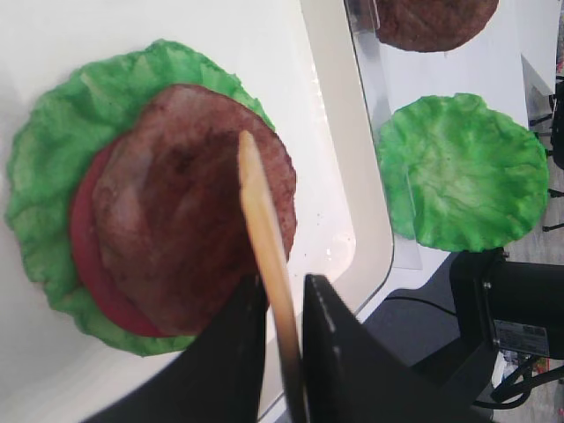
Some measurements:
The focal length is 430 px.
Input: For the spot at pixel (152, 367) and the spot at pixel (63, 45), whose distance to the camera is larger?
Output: the spot at pixel (152, 367)
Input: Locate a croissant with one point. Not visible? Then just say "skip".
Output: skip
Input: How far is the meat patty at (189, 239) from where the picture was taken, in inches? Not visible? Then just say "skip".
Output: 5.7 inches
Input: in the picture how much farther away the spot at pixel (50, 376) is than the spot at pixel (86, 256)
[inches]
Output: 0.9 inches
